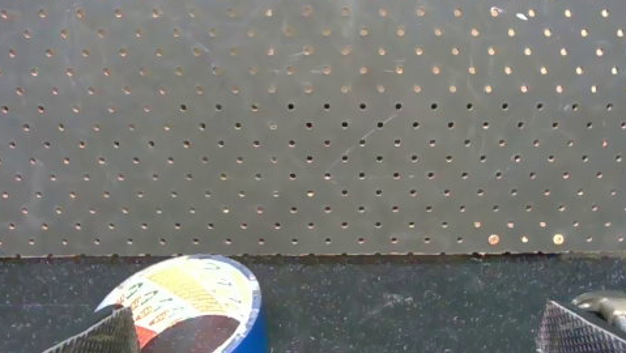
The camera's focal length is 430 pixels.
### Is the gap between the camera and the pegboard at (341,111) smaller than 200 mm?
no

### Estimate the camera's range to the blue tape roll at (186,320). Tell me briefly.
Somewhere near 278 mm.

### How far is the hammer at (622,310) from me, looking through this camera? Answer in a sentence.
Its depth is about 259 mm.

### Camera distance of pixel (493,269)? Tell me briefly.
About 315 mm.

